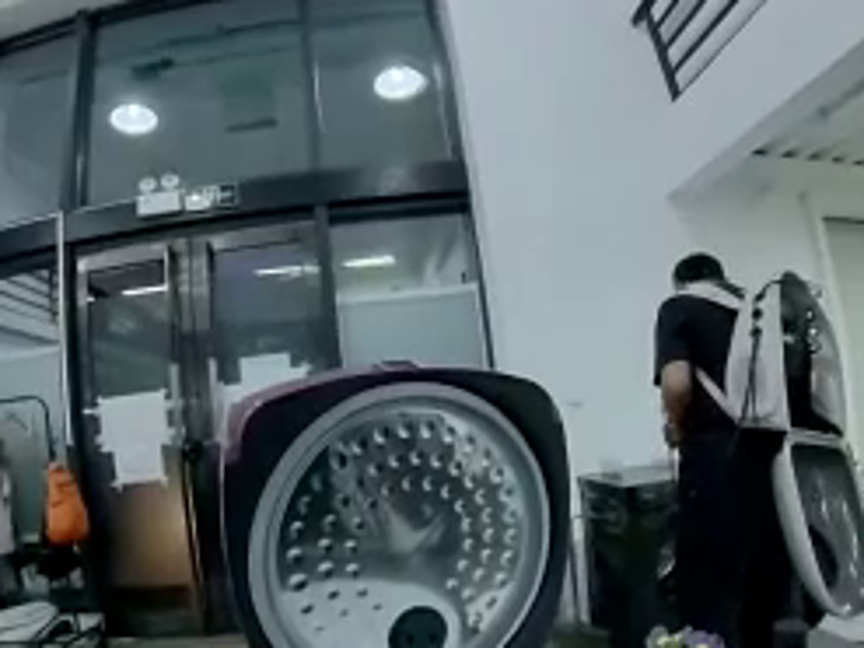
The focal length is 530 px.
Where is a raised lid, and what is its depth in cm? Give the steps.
Position in the image: (397, 513)
Endpoints: (391, 369), (398, 614)
Size in the image = sqrt((398 - 391)^2 + (614 - 369)^2) = 245 px
Actual size: about 17.2 cm
Depth = focal length * actual size / size in the image = 530 * 17.2 / 245 = 37.2 cm
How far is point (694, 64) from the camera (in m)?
2.452
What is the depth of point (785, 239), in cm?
275.7
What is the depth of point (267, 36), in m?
3.158
